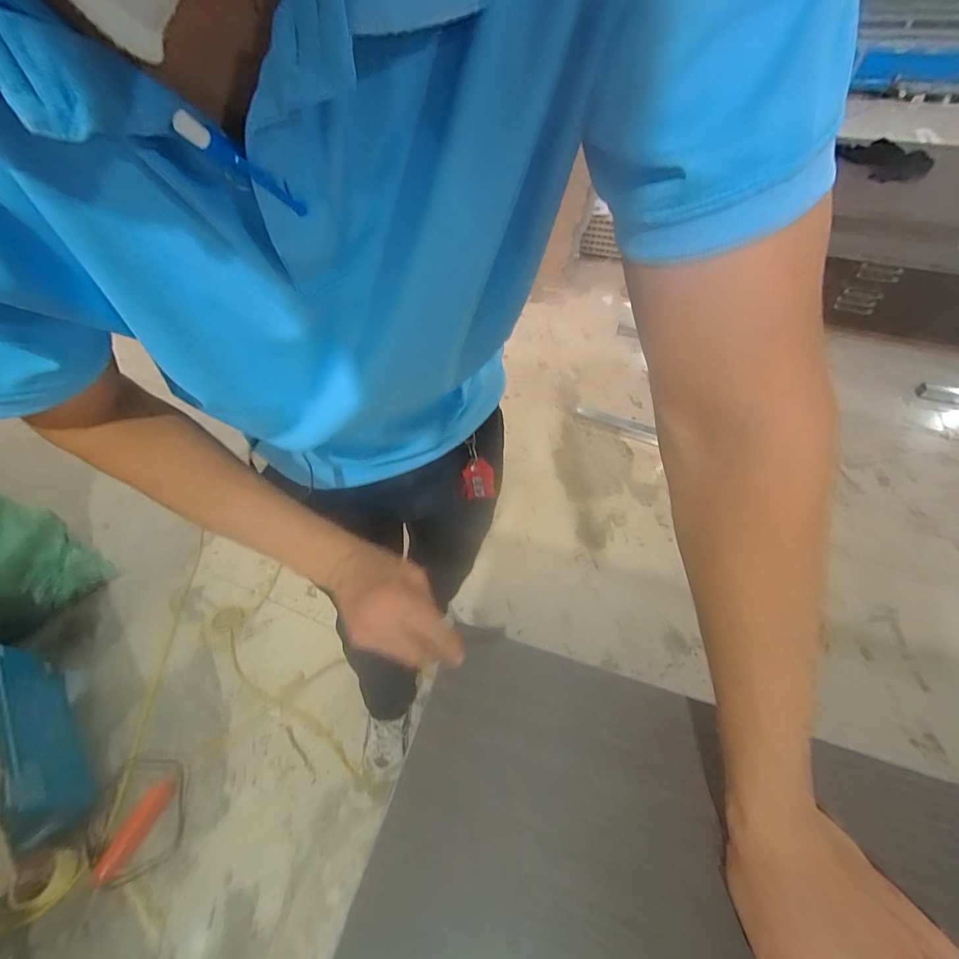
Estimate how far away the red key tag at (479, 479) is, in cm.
61.9
